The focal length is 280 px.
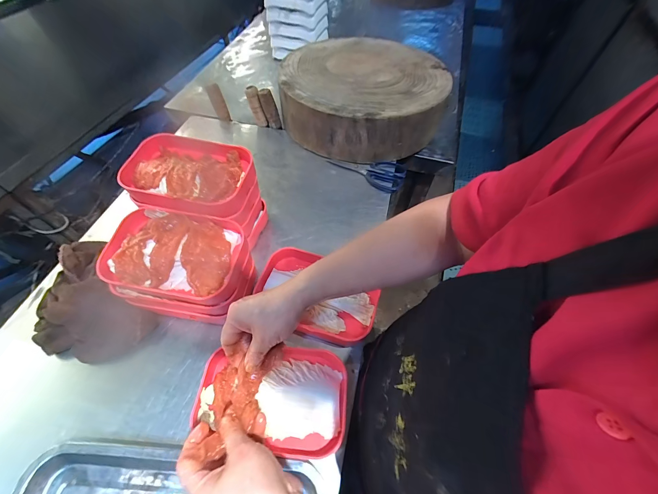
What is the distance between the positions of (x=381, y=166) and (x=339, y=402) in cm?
47.3

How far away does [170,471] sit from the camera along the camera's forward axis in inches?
13.35

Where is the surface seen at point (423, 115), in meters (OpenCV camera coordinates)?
(0.195, -0.272, 0.587)

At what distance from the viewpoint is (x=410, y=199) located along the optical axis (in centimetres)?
82.6

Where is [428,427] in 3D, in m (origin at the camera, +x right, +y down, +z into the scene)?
(0.067, 0.123, 0.193)

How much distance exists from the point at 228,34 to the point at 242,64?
0.839m

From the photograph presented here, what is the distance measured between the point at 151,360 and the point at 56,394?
12.4 centimetres

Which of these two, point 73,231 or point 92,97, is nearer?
point 73,231

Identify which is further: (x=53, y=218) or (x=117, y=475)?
(x=53, y=218)

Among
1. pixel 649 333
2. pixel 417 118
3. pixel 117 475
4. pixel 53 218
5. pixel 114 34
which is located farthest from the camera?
pixel 114 34

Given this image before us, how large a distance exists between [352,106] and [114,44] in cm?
123.2

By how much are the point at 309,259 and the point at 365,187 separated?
8.52 inches

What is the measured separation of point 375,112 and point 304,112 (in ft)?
0.471

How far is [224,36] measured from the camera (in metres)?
1.459

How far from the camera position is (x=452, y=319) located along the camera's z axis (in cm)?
22.5

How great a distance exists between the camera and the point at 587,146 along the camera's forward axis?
195mm

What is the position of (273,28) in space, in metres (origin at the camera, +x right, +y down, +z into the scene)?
(-0.152, -0.600, 0.782)

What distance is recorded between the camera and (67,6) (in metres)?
1.020

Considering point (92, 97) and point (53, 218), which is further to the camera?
point (92, 97)

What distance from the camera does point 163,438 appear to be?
0.362m

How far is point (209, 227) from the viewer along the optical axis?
42.0cm

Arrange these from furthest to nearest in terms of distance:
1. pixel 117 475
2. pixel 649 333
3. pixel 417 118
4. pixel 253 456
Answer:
pixel 417 118
pixel 117 475
pixel 253 456
pixel 649 333

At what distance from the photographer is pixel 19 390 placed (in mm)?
397
